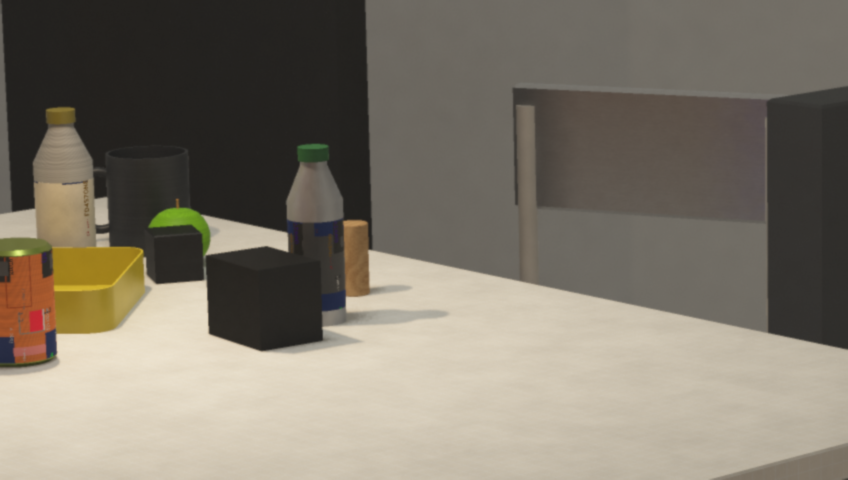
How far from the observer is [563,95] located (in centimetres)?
454.5

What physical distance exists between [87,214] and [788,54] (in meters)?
3.309

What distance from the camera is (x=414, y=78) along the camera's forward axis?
682.8cm

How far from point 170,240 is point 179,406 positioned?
539 millimetres

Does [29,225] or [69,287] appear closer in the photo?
[69,287]

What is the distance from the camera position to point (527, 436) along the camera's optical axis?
265.9 centimetres

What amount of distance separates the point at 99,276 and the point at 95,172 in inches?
8.08

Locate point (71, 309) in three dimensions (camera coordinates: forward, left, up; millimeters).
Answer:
(3086, 341, -67)

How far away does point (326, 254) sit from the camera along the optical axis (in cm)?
308.2

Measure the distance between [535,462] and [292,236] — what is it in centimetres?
58.5

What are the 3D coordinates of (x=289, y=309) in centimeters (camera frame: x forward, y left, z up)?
(300.5, 12.7, -6.5)

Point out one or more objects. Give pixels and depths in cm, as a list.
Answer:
- bottle (64,185): 330.5 cm
- cube (174,254): 331.3 cm

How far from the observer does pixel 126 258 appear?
3294 millimetres

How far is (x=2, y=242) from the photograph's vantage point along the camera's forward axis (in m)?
2.977

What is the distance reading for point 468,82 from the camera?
677.1cm

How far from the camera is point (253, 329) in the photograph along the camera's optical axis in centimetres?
300.1

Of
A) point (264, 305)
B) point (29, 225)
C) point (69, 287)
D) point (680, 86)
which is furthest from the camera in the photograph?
point (680, 86)

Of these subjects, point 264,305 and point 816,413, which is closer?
point 816,413
